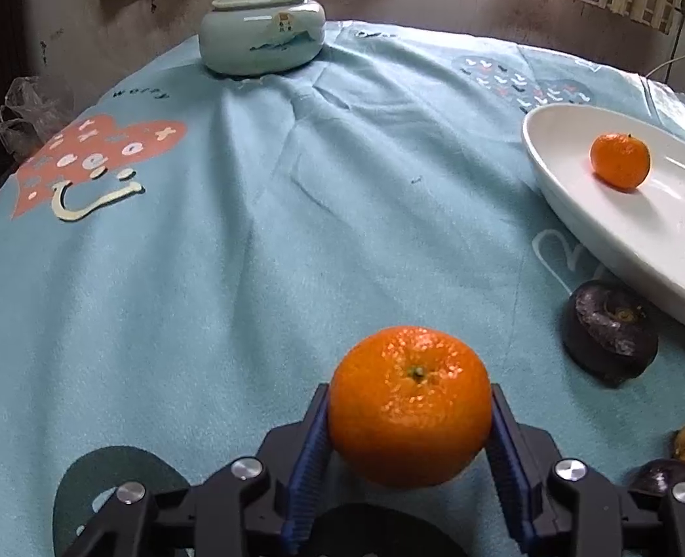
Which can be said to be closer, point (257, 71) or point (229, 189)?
point (229, 189)

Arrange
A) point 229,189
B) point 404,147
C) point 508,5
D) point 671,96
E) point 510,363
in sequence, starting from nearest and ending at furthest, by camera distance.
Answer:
point 510,363, point 229,189, point 404,147, point 671,96, point 508,5

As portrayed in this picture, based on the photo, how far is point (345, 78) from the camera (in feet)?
1.131

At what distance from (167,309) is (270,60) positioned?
0.967ft

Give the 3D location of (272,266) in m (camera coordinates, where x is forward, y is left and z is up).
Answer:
(0.177, 0.031, 0.006)

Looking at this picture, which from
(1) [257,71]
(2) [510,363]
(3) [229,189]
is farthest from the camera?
(1) [257,71]

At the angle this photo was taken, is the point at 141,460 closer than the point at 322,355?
Yes

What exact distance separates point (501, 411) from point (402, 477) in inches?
1.24

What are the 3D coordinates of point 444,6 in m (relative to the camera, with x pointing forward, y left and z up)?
(0.830, -0.229, 0.692)

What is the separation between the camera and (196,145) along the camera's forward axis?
0.843 feet

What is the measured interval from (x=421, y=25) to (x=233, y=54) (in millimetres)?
745

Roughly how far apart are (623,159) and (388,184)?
6.31 inches

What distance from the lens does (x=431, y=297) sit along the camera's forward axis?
0.168m

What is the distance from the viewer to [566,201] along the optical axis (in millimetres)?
165

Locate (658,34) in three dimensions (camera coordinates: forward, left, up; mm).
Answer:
(705, -839, 706)

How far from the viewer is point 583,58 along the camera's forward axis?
0.838 meters

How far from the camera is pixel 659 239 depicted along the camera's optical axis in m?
0.191

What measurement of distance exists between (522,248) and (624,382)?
0.281ft

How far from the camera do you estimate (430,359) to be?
0.325 ft

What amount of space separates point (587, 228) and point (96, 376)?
0.219 m

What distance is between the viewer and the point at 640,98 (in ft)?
1.325

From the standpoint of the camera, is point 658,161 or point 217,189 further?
point 658,161

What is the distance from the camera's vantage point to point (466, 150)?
0.816ft
